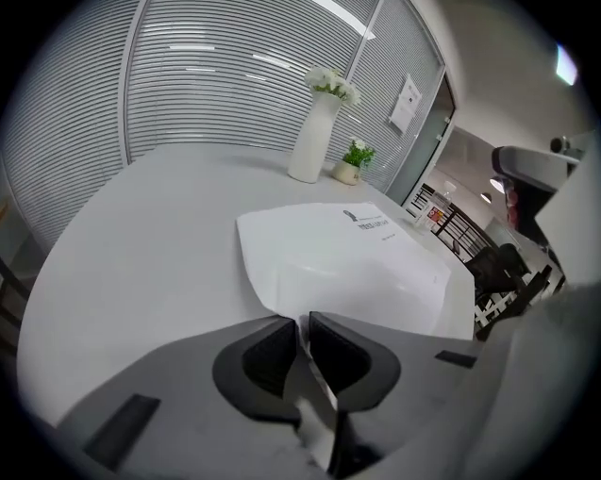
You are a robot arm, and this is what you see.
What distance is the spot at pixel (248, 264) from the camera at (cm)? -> 14.1 cm or so.
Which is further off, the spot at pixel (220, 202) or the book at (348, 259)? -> It's the spot at pixel (220, 202).
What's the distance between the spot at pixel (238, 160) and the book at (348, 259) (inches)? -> 18.2 in
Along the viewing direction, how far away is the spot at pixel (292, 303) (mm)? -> Its depth is about 129 mm.
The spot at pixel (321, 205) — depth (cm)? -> It's 27.5 cm away.
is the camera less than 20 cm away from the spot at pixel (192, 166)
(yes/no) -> No
